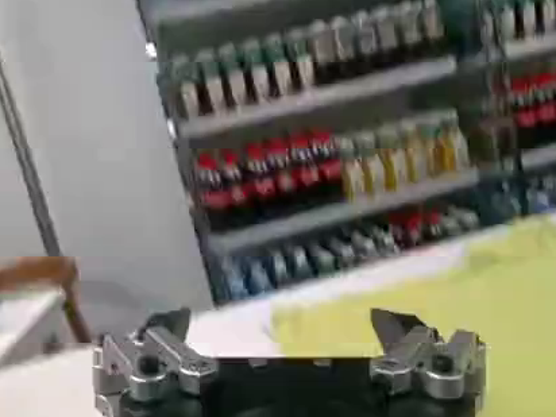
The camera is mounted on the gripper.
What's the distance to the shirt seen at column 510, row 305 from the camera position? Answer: 0.38 m
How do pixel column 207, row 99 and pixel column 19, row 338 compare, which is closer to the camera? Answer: Pixel column 19, row 338
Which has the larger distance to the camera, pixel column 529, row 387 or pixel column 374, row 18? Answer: Pixel column 374, row 18
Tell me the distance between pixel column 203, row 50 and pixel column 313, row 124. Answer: 0.40 m
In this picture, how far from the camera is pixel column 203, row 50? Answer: 1.31 m
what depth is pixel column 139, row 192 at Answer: 1.88 m
